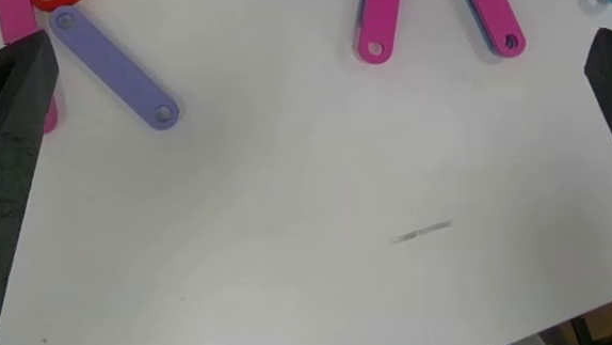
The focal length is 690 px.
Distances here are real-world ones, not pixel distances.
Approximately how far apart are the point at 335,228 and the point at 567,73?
178 millimetres

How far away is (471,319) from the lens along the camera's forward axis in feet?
1.31

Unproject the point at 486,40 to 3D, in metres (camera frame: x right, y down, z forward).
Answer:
(0.110, -0.081, 0.416)

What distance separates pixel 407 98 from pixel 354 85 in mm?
33

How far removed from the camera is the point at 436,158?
0.40 metres

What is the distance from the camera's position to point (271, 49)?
1.269 feet

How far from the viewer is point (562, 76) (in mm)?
427

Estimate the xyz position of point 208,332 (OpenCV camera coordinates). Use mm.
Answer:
(-50, 81, 365)

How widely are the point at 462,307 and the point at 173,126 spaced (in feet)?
0.62

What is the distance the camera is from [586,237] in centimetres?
42.0

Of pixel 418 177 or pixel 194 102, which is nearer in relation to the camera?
pixel 194 102

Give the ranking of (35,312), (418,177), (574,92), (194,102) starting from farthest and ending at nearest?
(574,92)
(418,177)
(194,102)
(35,312)

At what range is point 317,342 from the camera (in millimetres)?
378

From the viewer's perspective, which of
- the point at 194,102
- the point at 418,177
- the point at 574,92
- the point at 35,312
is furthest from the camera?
the point at 574,92

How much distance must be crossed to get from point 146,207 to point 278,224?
71 millimetres

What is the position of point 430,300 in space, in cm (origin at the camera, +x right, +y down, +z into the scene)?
(6.8, 6.9, 39.4)

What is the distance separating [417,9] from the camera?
41.0cm

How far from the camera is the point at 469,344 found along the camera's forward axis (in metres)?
0.40

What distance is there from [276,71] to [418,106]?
86 mm

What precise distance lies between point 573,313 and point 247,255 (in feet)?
0.63

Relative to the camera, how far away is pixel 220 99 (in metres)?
0.38

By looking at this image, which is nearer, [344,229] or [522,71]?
[344,229]

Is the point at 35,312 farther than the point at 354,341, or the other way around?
the point at 354,341
